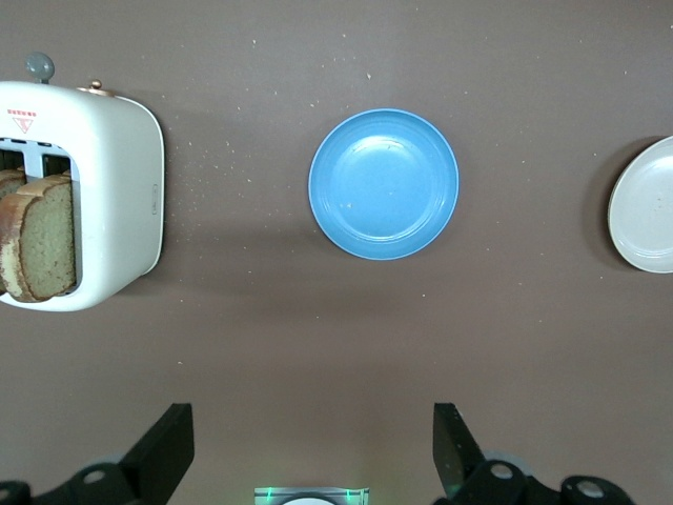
### In gripper coordinates, how is the white toaster at [92, 132] offset from the fingertips, in mm? Reply in plain English.
Looks like 222 mm left, 160 mm up and 227 mm forward.

### gripper pushed 920 mm where it points... still short of the blue plate at [384, 168]?
no

### In the gripper frame, how far must I translate up or down so I'm aligned with the blue plate at [384, 168], in mm? Reply in plain English.
Go 146 mm up.

### wrist cam says up or down from the gripper axis for the slice at [36, 215]? Reply in plain English.
Up, as the camera sees it.

### What's the forward offset of the slice at [36, 215] from the fingertips along the tool axis, in mm? Reply in plain English.
Close to 184 mm.

